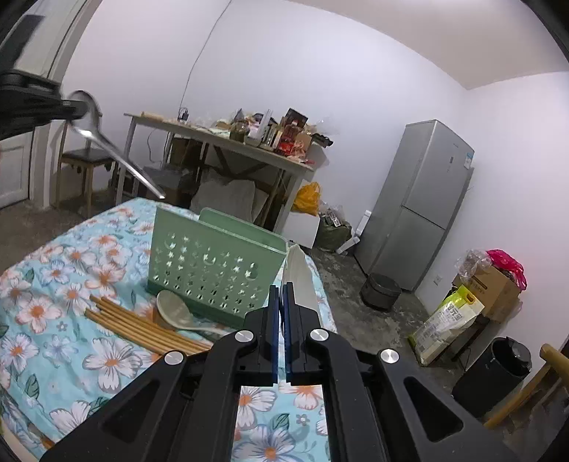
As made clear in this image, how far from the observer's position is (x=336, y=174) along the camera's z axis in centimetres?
234.2

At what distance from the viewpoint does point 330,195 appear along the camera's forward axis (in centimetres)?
240.7

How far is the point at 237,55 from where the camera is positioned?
1.997m

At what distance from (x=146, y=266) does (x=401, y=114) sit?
8.892 feet

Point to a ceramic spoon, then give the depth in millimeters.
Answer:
[176,311], 287 millimeters

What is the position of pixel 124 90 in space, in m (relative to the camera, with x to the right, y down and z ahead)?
(-1.337, -1.208, 1.279)

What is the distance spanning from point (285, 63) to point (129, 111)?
1.684m

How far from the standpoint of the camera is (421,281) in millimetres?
2051

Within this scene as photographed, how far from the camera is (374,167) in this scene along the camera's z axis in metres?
2.284

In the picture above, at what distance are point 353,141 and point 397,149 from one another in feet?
1.702

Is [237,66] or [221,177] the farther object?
[237,66]

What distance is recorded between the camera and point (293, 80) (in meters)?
2.069

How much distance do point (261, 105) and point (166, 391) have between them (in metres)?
2.556

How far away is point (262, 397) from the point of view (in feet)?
0.713

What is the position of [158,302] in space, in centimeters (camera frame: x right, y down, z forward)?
(-17.0, 9.6, 26.2)

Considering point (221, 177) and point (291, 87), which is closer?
point (221, 177)

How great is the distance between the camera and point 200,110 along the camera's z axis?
7.266 feet

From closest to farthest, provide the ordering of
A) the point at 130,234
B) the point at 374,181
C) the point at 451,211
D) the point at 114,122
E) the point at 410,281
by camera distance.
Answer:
the point at 130,234
the point at 114,122
the point at 451,211
the point at 410,281
the point at 374,181
